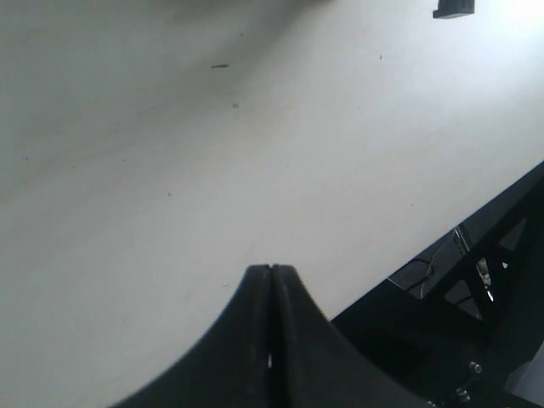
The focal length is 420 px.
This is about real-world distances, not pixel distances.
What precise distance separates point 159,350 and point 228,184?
12.5 centimetres

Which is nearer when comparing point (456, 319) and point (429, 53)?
point (429, 53)

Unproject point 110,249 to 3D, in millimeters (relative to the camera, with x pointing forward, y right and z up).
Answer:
(283, -107, -43)

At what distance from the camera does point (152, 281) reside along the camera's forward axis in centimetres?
29.0

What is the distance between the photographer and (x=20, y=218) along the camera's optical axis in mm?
268

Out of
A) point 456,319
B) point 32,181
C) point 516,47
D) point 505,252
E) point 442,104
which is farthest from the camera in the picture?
point 456,319

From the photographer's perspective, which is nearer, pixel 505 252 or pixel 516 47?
pixel 516 47

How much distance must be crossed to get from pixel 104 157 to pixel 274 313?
22.8 centimetres

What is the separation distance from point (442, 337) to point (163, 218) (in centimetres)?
37.4

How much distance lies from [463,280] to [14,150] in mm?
505

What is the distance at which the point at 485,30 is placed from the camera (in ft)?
1.388

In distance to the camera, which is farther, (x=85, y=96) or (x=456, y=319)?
(x=456, y=319)

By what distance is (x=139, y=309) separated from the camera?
28.5 cm

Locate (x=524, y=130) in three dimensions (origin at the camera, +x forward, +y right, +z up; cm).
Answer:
(42.5, 25.5, 5.5)

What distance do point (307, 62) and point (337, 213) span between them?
129 millimetres

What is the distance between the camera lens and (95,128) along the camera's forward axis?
28.9 cm

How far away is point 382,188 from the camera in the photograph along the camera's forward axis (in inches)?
14.21

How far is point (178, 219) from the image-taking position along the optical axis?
0.985ft

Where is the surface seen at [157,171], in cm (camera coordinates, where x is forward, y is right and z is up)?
(29.9, -8.1, 1.0)

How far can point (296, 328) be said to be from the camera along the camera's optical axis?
0.083 metres

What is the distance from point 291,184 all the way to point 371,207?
0.246 ft

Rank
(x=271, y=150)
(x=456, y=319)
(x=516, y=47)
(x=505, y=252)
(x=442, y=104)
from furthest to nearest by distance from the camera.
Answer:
(x=456, y=319)
(x=505, y=252)
(x=516, y=47)
(x=442, y=104)
(x=271, y=150)

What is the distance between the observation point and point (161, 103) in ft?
1.002
